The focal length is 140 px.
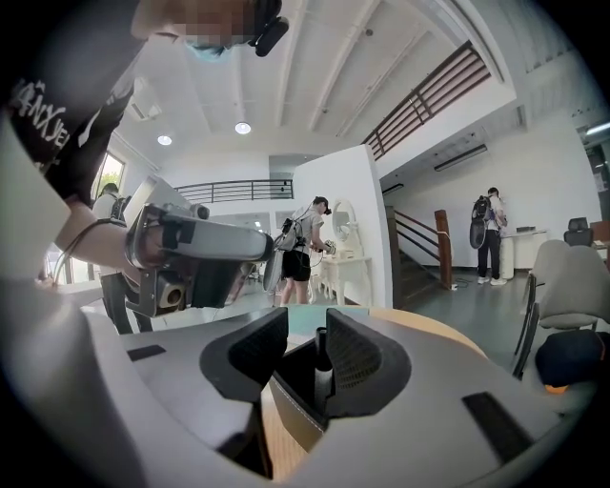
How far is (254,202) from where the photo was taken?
515.4 cm

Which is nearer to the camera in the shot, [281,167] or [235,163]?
[235,163]

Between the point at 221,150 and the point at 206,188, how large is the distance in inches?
71.86

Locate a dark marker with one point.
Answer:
(323,367)

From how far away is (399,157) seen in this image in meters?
2.429

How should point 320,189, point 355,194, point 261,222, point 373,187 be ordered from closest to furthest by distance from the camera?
point 373,187
point 355,194
point 320,189
point 261,222

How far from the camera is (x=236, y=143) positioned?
5123 mm

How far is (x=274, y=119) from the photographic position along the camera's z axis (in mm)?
5015

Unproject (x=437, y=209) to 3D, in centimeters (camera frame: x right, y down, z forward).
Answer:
(319.0, -80.3, 276.5)

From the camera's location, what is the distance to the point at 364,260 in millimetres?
1564

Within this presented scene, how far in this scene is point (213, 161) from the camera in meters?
4.889

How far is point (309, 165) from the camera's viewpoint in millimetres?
3374

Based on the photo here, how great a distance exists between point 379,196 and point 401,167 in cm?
196.3

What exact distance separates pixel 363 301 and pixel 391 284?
425 mm

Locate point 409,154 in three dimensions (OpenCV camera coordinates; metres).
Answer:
(2.003, -1.699, 2.199)

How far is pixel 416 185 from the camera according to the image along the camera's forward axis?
3.155 m

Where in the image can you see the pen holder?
(291, 386)

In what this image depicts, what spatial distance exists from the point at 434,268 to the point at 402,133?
3.241 meters

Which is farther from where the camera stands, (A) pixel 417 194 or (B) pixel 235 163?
(B) pixel 235 163
